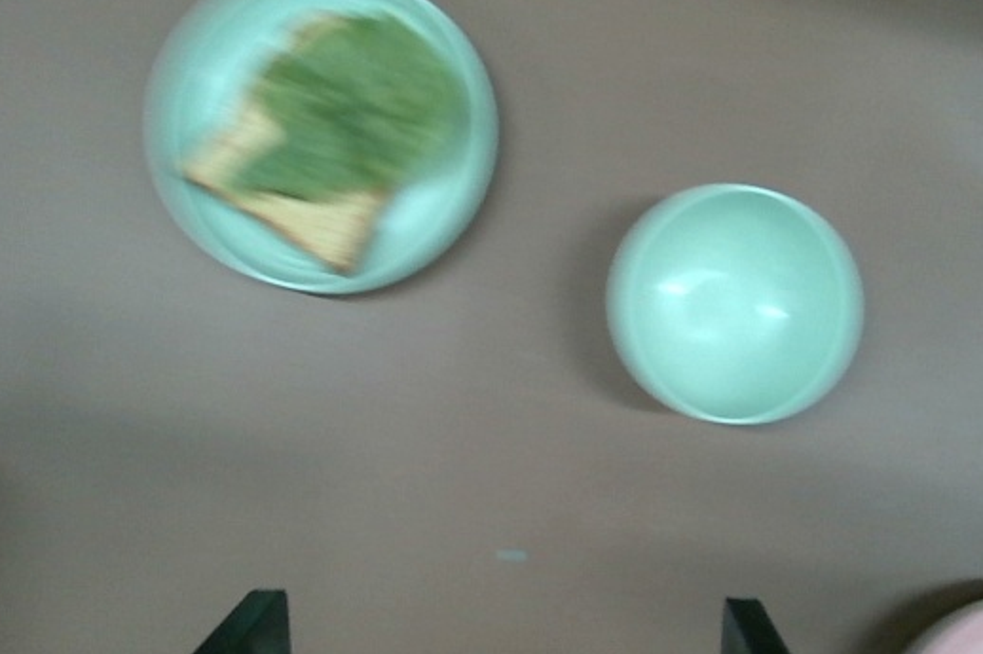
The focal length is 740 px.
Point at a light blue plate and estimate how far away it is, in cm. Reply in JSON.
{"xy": [240, 23], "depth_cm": 45.4}
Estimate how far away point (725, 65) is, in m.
0.468
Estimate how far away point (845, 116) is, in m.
0.468
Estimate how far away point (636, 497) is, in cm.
46.1
